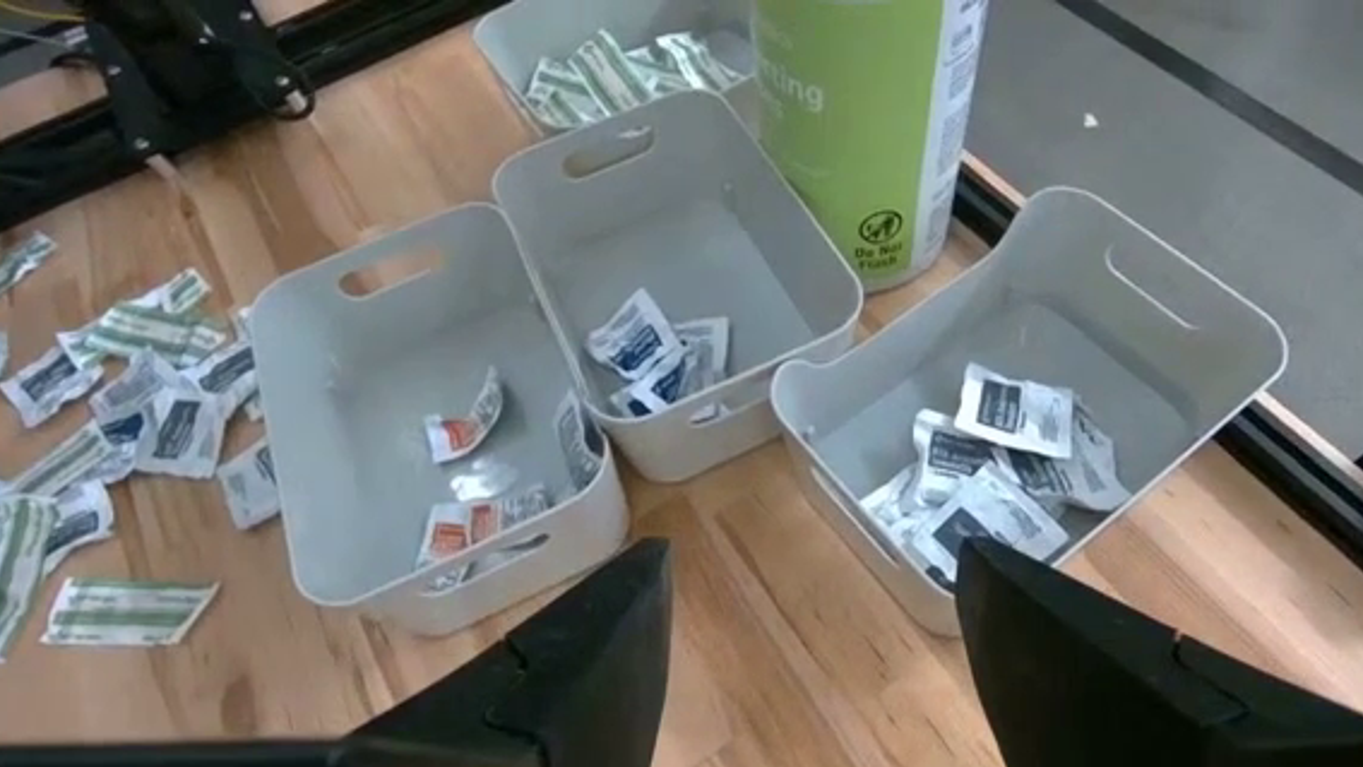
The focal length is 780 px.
- To grasp the narrow green-and-white striped paper packet located at [109, 611], what opening width is needed? Use a full sentence.
- The estimated width of the narrow green-and-white striped paper packet located at [109, 611] is 3 centimetres.
- What is the Euclidean distance between the green-white strip packet located at [13, 561] and the narrow green-and-white striped paper packet located at [109, 611]? Use a full sentence.
- The green-white strip packet located at [13, 561] and the narrow green-and-white striped paper packet located at [109, 611] are 7 centimetres apart.
